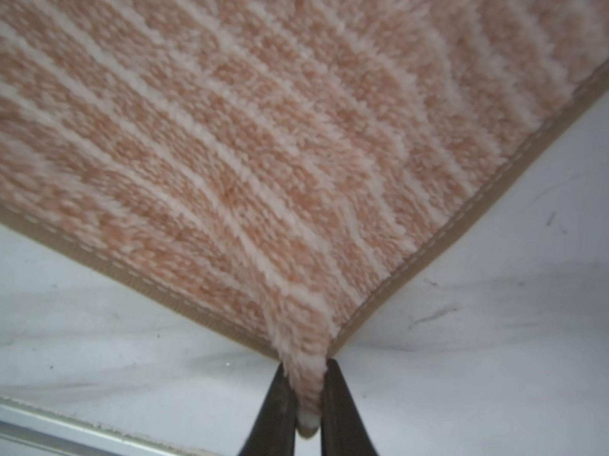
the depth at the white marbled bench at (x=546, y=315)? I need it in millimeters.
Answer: approx. 101 mm
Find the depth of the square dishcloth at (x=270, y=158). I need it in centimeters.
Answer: approx. 7.7 cm
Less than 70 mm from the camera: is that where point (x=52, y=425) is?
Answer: no
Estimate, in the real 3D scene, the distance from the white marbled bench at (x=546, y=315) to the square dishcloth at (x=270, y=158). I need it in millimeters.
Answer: approx. 124 mm
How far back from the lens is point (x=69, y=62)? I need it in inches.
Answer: approx. 2.8 in
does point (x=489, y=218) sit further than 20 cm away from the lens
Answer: no
